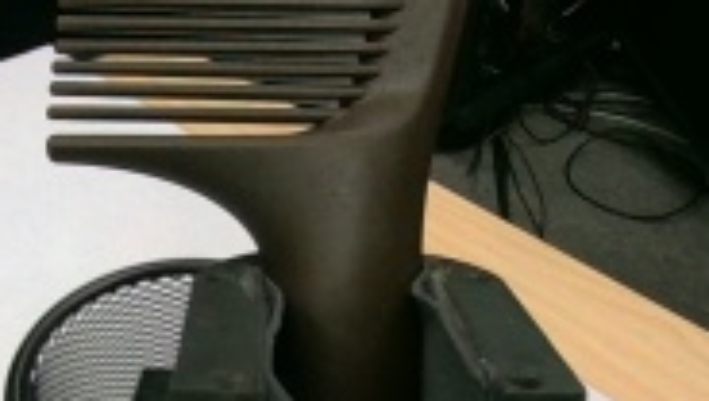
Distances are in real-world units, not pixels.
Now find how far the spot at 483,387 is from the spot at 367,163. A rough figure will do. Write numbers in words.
Three centimetres.

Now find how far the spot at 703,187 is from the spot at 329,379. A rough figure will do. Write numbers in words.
One hundred seventy-eight centimetres.

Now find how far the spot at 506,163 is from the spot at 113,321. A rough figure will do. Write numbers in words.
One hundred fifty-three centimetres.

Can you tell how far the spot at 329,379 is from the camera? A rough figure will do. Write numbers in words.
Ten centimetres.

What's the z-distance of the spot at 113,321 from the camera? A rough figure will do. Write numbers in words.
Twenty-three centimetres.

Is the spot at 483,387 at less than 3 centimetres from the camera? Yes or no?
No.

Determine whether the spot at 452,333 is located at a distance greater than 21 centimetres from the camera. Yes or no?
No.

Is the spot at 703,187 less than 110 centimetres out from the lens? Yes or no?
No.

